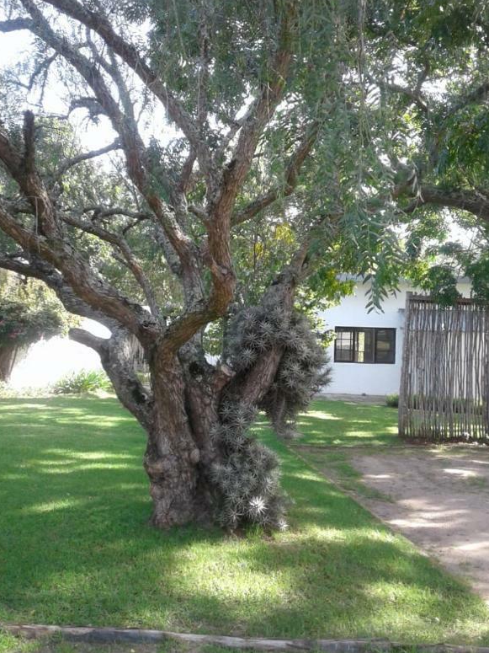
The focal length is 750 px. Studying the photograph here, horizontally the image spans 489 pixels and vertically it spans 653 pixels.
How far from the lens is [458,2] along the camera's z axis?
23.8 feet

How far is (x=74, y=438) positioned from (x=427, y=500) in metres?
5.76

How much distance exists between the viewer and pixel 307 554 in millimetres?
6222

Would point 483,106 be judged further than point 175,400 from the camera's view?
Yes

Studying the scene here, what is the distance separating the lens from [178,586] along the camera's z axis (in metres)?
5.45

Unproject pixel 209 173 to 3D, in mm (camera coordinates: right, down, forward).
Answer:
(-279, -1231, 6073)

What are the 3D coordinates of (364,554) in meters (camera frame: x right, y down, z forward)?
(1.01, 1.92, 6.33)

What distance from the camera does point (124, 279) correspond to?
16.8 metres

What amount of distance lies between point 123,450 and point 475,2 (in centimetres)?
737

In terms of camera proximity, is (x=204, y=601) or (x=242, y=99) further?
(x=242, y=99)

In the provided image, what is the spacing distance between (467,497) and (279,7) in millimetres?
6115

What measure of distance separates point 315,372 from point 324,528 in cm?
145

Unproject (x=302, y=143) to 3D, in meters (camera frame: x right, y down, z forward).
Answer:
(0.53, -1.65, 6.80)

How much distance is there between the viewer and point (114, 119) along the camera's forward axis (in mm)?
6757

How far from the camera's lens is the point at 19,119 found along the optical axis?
799 cm

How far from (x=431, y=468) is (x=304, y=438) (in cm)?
309

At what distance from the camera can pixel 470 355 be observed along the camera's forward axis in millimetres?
13187

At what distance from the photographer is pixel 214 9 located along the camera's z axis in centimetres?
636

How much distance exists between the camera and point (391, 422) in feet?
53.1

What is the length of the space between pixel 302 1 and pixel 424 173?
4.40 m

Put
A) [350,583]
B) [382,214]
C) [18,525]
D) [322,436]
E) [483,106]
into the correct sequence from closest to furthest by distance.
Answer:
[382,214], [350,583], [18,525], [483,106], [322,436]

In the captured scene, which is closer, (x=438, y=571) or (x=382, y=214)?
(x=382, y=214)

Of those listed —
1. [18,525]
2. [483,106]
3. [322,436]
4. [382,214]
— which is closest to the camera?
[382,214]
